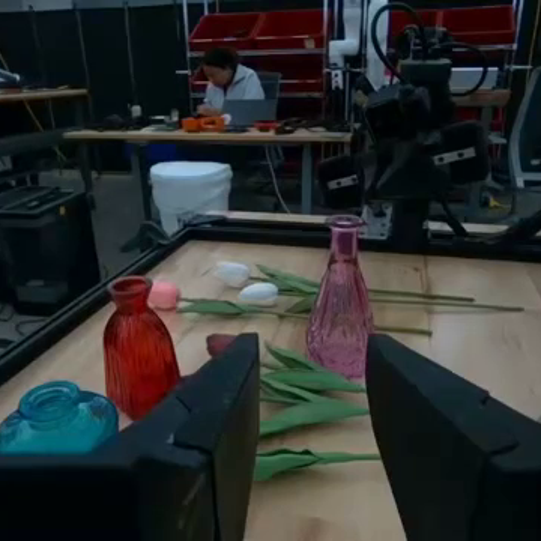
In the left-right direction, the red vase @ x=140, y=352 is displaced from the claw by 12 cm left.
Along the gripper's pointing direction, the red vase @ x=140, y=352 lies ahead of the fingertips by 26 cm.
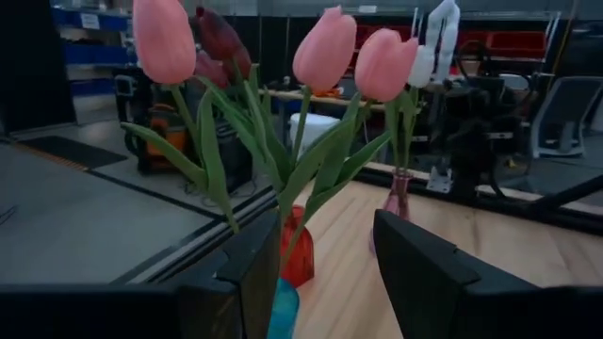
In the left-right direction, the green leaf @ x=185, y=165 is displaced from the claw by 9 cm left.
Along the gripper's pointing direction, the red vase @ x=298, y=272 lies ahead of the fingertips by 26 cm.
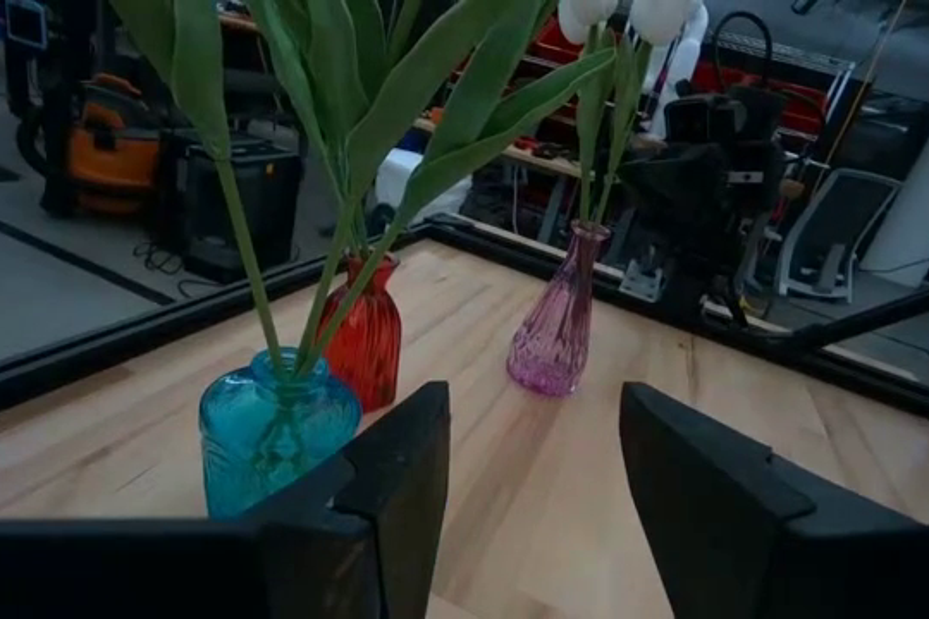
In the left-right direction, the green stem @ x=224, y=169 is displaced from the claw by 10 cm left.
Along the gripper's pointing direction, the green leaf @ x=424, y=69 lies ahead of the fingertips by 9 cm.
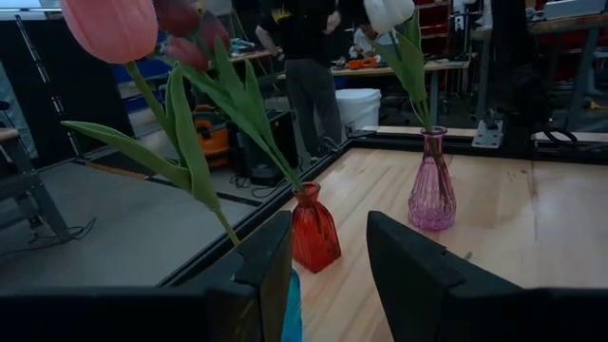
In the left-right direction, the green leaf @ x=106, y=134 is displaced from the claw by 12 cm left.
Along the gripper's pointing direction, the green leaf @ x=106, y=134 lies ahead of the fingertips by 7 cm.
